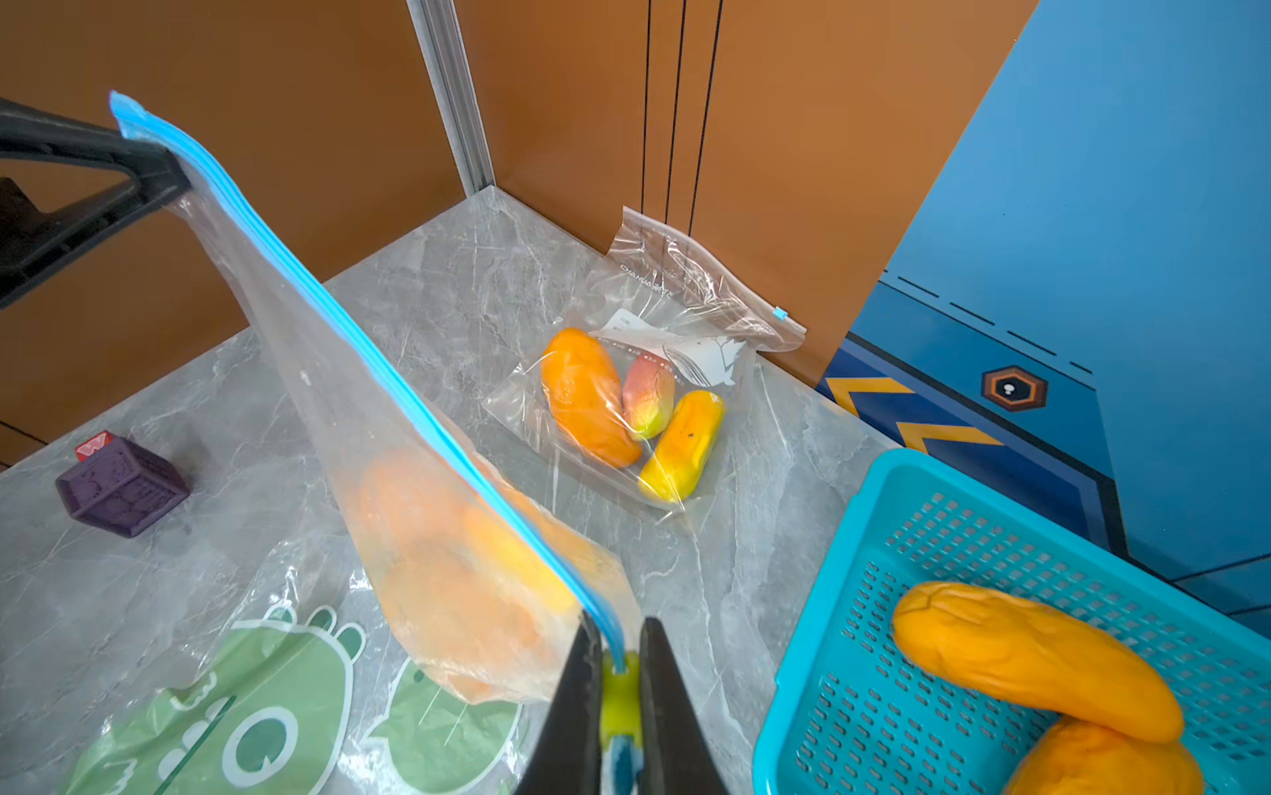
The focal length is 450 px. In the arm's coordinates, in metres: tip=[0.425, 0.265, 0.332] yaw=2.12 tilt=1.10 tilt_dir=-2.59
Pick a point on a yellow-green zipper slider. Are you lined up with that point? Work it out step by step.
Yellow-green zipper slider: pixel (619, 694)
Spot straight below the gripper: (622, 716)
Offset right in the image ~ 0.000 m
Offset up in the image ~ -0.009 m, ignoring height (the point only appears above the landing spot because of the viewpoint)
Image right, in the arm's axes = (cos(yaw), sin(yaw)) = (cos(2.12), sin(2.12)) = (-0.522, 0.853)
Image up, in the arm's axes = (-sin(yaw), cos(yaw)) = (-0.853, -0.522)
Move = offset right * image right + offset up * image up = 0.000 * (-0.522, 0.853) + (-0.009) * (-0.853, -0.522) = (0.008, 0.005) m
Target = tip + move = (0.425, 0.265) + (0.008, 0.005) = (0.433, 0.270) m
Length of the move = sqrt(0.008**2 + 0.005**2) = 0.009 m
Lined up (within 0.02 m)? 0.009 < 0.02, so yes
